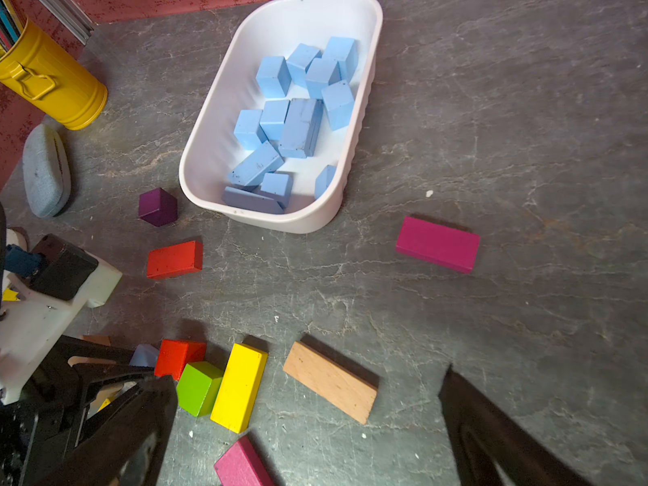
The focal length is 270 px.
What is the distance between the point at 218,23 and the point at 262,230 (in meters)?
0.359

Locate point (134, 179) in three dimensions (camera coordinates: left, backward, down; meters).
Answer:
(0.263, -0.358, -0.082)

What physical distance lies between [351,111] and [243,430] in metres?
0.297

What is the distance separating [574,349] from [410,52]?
1.015 ft

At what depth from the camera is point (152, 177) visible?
0.351 m

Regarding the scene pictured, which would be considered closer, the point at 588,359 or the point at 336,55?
the point at 588,359

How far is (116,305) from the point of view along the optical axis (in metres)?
0.302

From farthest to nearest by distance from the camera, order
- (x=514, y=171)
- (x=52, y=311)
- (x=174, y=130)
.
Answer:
(x=174, y=130)
(x=514, y=171)
(x=52, y=311)

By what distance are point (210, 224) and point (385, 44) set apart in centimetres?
29.1

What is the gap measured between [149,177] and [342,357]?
1.074 ft

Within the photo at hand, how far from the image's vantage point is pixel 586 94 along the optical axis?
0.864 feet

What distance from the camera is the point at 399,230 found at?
0.261 m

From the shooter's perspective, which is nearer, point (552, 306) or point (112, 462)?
point (112, 462)

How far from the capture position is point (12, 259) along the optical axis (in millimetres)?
154

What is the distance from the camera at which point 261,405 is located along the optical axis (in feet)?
0.783

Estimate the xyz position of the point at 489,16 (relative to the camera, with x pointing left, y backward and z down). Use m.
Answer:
(-0.183, -0.312, -0.234)

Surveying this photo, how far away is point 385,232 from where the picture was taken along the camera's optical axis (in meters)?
0.263

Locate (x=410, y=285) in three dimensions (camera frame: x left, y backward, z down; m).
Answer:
(-0.074, -0.244, 0.034)

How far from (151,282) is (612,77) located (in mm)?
495

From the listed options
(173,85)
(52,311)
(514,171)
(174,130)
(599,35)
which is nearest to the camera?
(52,311)

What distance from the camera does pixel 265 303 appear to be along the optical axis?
26.6 centimetres

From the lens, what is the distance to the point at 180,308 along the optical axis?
0.930 ft

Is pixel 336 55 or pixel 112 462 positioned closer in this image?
pixel 112 462
